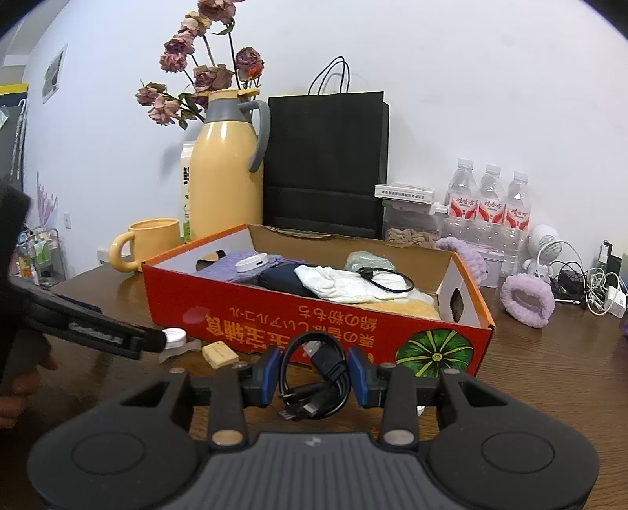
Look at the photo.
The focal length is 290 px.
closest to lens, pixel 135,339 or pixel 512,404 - Pixel 512,404
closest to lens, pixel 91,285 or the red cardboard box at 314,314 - The red cardboard box at 314,314
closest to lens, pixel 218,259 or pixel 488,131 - Pixel 218,259
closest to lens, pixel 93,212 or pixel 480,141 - Pixel 480,141
